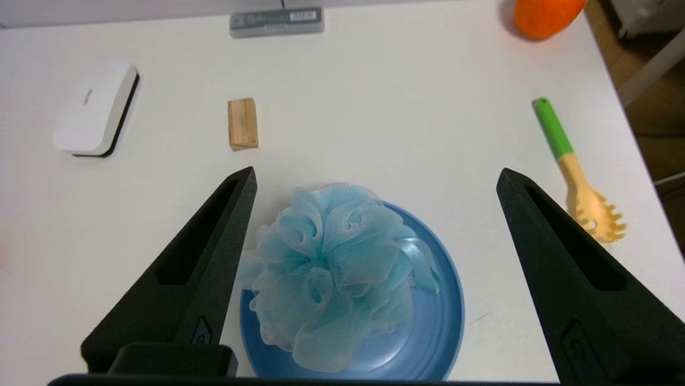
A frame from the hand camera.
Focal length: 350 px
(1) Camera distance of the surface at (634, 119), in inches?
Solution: The surface at (634, 119) sits about 47.2 inches away.
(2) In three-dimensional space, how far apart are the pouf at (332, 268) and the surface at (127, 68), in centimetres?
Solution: Estimated: 38.3 centimetres.
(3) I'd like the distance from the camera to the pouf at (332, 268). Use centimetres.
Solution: 23.9 centimetres.
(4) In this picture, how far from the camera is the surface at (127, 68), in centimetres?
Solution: It's roughly 42.8 centimetres from the lens.
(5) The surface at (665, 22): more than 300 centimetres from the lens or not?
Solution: No
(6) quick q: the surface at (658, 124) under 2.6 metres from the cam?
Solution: Yes
